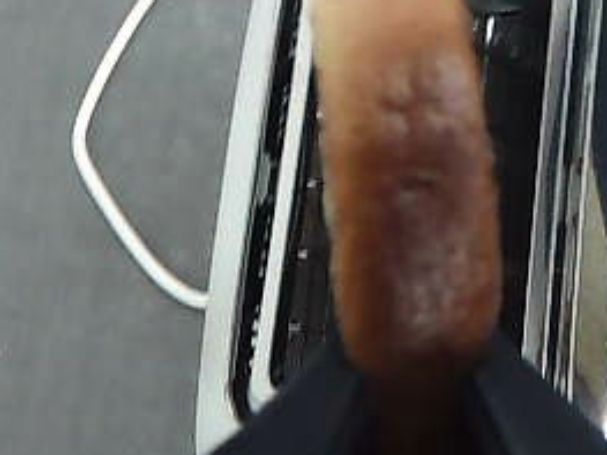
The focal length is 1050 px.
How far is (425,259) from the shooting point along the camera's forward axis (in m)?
0.103

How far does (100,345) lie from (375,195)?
572 mm

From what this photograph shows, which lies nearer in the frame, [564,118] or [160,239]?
[564,118]

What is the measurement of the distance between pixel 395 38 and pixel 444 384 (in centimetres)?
3.5

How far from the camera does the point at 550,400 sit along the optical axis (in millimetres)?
101

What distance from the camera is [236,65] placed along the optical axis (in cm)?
62.4

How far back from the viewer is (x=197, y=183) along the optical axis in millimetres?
628

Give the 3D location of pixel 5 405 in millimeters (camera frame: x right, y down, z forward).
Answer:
(-183, 108, 692)

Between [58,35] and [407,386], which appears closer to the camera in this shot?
[407,386]

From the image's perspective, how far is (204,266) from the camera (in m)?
0.617

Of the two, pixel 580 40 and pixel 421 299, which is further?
pixel 580 40

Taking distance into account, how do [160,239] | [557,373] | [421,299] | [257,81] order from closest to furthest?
[421,299] < [557,373] < [257,81] < [160,239]

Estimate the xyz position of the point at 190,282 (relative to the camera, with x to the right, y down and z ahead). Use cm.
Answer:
(-6.4, 3.1, 62.1)

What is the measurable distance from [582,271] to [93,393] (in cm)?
41.5

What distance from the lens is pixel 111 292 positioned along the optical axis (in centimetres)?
65.6

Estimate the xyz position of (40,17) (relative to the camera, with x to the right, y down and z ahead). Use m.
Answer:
(-0.177, -0.143, 0.724)

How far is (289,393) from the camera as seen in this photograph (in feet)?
0.347

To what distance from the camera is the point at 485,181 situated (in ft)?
0.340

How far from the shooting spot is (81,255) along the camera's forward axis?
2.209ft

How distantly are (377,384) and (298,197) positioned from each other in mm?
266

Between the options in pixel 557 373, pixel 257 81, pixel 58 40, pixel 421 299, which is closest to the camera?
pixel 421 299

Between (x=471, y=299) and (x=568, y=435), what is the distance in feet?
0.056
